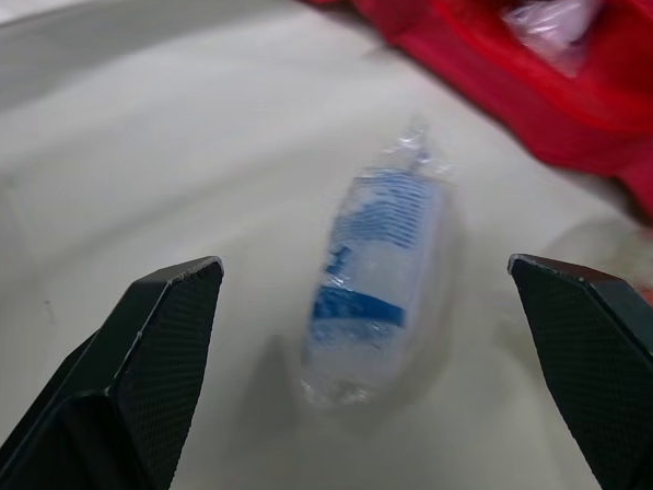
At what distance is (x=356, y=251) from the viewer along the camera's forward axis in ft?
0.418

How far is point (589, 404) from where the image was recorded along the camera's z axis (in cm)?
7.3

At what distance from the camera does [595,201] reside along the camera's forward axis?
18.9 centimetres

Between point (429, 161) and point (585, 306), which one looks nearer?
point (585, 306)

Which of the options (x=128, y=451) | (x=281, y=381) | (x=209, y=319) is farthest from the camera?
(x=281, y=381)

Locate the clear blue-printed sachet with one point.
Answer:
(375, 269)

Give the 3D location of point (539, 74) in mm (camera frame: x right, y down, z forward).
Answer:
(100, -80, 201)

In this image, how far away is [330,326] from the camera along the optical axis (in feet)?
0.391

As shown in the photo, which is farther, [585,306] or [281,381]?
[281,381]

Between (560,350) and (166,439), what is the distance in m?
0.073

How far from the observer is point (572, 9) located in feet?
0.673

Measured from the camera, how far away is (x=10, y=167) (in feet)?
0.658

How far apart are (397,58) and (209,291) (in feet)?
0.713

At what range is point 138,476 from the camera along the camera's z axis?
6.2 cm

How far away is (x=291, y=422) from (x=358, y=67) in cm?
20.8

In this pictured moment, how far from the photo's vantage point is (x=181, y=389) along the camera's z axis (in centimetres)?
7.4

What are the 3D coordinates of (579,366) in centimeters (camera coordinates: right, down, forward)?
(4.4, 2.1, 7.5)

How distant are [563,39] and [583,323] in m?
0.188
